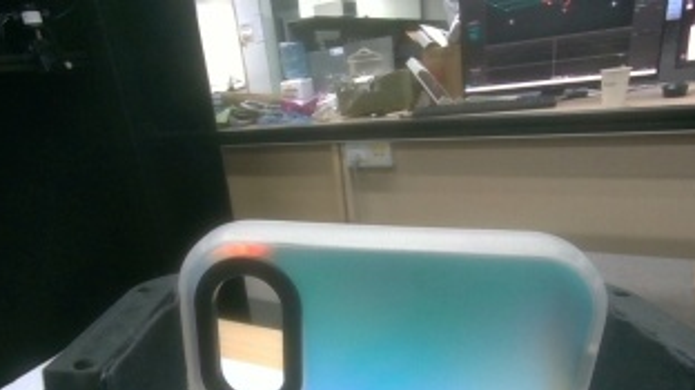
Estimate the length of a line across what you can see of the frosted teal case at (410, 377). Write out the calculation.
True size ≈ 6.7 cm
Edge pixels: (190, 377), (589, 377)
Apparent size = 589 − 190 = 399 px
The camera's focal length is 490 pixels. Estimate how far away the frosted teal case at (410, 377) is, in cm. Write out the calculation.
Depth = focal length × true size / apparent size = 490 × 6.7 / 399 = 8.2 cm
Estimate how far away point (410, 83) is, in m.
1.72
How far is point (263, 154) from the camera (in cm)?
185.2
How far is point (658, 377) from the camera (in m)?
0.08
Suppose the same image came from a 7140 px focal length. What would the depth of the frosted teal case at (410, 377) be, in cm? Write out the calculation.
Depth = focal length × true size / apparent size = 7140 × 6.7 / 399 = 119.9 cm
